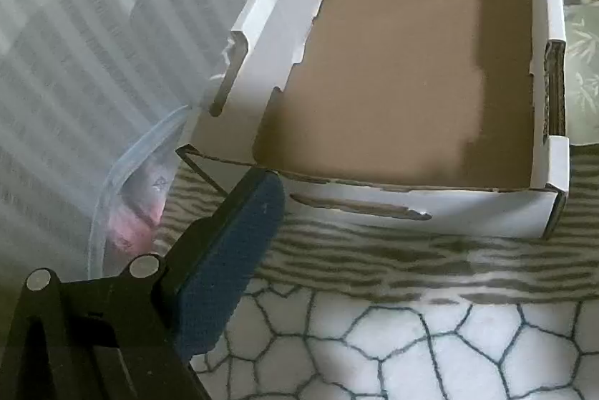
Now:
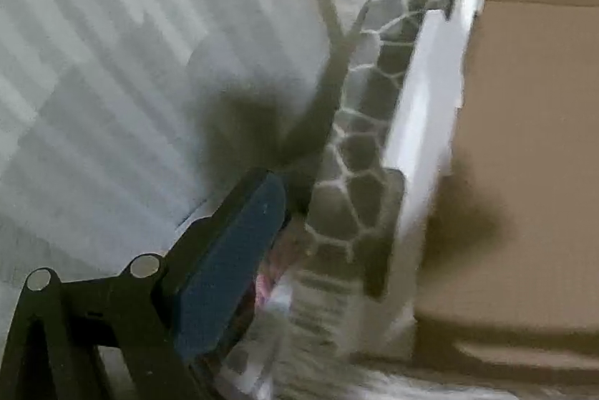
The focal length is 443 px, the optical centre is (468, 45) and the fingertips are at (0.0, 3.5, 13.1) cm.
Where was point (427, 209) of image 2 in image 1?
[274, 82]
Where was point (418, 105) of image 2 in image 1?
out of view
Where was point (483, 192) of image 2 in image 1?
[321, 76]
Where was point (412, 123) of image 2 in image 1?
[255, 9]
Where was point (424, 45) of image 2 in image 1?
out of view
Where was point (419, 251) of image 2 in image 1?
[260, 111]
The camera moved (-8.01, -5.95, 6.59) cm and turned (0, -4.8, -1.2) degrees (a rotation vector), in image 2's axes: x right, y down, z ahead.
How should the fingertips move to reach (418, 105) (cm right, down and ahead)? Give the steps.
In image 1: out of view, so can't triangulate
Depth ≈ 19.2 cm
Right of the camera = (x - centre x) * depth / focal length = (418 - 468) * 19.2 / 443 = -2.2 cm
Down from the camera = (y - centre y) * depth / focal length = (105 - 45) * 19.2 / 443 = 2.6 cm
From the fingertips = (right, down, depth) - fingertips = (-2.2, 2.6, 19.2) - (0.0, 3.5, 13.1) = (-2.2, -0.9, 6.1) cm
Would closing now pinch that exact spot? no
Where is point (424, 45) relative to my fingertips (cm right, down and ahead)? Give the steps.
In image 1: out of view, so can't triangulate
Depth ≈ 21.0 cm
Right of the camera = (x - centre x) * depth / focal length = (424 - 468) * 21.0 / 443 = -2.1 cm
Down from the camera = (y - centre y) * depth / focal length = (45 - 45) * 21.0 / 443 = 0.0 cm
From the fingertips = (right, down, depth) - fingertips = (-2.1, 0.0, 21.0) - (0.0, 3.5, 13.1) = (-2.1, -3.5, 7.9) cm
Would closing now pinch that exact spot? no
